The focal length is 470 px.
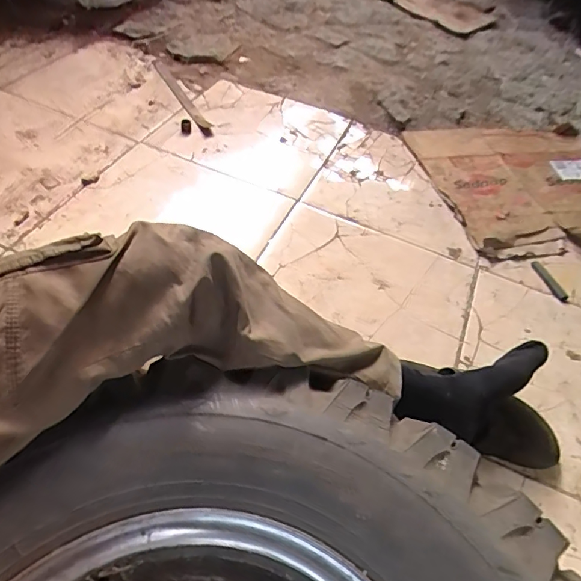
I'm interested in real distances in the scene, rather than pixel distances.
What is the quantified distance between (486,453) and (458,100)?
2.916 ft

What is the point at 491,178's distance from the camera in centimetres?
101.2

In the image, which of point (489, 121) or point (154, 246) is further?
point (489, 121)

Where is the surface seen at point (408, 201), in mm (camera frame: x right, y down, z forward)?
(252, -190, 1005)

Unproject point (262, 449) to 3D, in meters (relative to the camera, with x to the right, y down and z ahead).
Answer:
(-0.027, 0.152, 0.452)

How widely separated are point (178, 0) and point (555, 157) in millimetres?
1096

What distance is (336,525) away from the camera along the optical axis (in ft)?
1.406

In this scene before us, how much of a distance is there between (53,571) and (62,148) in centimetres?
82.2

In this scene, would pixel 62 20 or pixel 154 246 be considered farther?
pixel 62 20

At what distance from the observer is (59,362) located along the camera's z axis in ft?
1.394

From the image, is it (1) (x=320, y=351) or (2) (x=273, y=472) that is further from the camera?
(1) (x=320, y=351)

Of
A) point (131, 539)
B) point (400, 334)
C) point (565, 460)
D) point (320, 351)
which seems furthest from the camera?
point (400, 334)

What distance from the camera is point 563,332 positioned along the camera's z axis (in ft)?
2.678

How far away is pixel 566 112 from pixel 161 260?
0.980m

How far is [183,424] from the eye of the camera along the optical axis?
1.496 feet

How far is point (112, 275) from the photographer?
0.454 meters

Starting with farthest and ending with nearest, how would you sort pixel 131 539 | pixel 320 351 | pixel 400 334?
pixel 400 334
pixel 320 351
pixel 131 539

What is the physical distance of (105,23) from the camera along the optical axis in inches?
48.05

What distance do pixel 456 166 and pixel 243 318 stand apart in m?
0.753

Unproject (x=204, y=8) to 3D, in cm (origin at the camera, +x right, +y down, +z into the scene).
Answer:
(-25.0, -81.5, 136.5)

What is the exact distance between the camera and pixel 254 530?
0.436m

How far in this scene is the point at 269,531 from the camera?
435 mm

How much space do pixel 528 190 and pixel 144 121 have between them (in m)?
0.847
